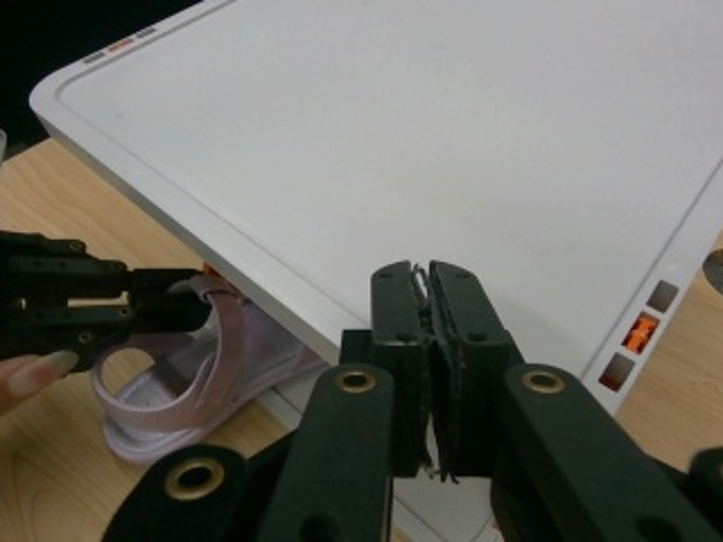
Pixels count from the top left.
<question>depth check: the point at 315,125 vs the point at 678,407, which is farther</question>
<answer>the point at 678,407</answer>
<question>What's the 3D distance the point at 312,267 to the point at 466,321? A rough figure will do. Write numbers in words.</question>
<answer>sixty-five millimetres</answer>
<question>Work out whether the point at 312,267 or the point at 509,125 is the more distant one.</question>
<answer>the point at 509,125</answer>
<question>I want to know how far the point at 466,321 is from the camera. A rough figure will do. Write numbers in words.</question>
<answer>eighty millimetres</answer>
<question>distance camera the point at 310,269
A rough figure will do. Write numbers in words.</question>
<answer>one hundred thirty-six millimetres</answer>
<question>How far is the point at 310,269 away from the point at 678,407? A rough figure will do. Write numbers in words.</question>
<answer>two hundred fifty millimetres</answer>
